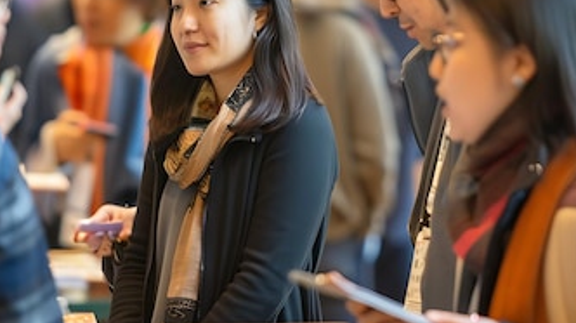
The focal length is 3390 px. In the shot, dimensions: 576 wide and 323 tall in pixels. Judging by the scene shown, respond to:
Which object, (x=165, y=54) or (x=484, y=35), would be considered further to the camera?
(x=165, y=54)

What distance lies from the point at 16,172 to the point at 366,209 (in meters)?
7.93

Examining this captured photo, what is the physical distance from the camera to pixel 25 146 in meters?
12.9

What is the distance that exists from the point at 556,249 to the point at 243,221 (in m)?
1.91

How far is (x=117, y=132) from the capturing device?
11.5 m

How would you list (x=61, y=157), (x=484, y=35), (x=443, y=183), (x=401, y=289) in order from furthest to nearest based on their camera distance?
(x=401, y=289) → (x=61, y=157) → (x=443, y=183) → (x=484, y=35)

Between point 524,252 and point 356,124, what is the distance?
26.4 ft

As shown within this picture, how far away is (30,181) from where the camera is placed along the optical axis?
929 centimetres

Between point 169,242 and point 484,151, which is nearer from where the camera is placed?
point 484,151

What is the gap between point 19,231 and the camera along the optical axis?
4602 mm

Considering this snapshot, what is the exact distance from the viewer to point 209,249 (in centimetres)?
627

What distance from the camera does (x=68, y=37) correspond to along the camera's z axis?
41.8ft

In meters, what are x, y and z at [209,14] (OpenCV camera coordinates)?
(-0.15, -0.27, 6.31)

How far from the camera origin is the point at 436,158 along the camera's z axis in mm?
6206

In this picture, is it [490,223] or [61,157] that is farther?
[61,157]

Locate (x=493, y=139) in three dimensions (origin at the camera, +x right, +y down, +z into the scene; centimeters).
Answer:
(27, -3, 447)

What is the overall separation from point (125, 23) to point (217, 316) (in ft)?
18.9

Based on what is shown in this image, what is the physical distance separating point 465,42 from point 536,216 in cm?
25

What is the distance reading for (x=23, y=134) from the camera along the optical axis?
12.9 metres

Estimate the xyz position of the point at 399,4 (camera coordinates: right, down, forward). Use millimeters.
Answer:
(204, -286, 6179)

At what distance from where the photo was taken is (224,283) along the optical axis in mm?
6279

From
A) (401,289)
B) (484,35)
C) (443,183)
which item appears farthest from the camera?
(401,289)

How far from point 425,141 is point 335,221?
5.40 metres
